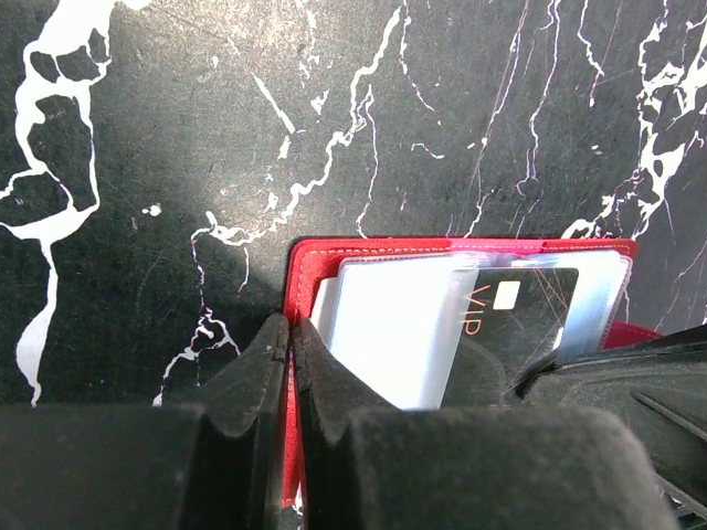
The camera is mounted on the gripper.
How should the gripper move sideways to get away from the dark credit card @ [517, 300]: to the left or to the right?
Answer:
left
which way does the dark credit card @ [517, 300] need to move to get to the red card holder @ [319, 254]? left or right?
Answer:
left
In the direction the gripper is pointing, would moving 0.03 m take the fingertips beyond the red card holder @ [319, 254]? Write 1 for yes and 0 for no.
Answer:
1
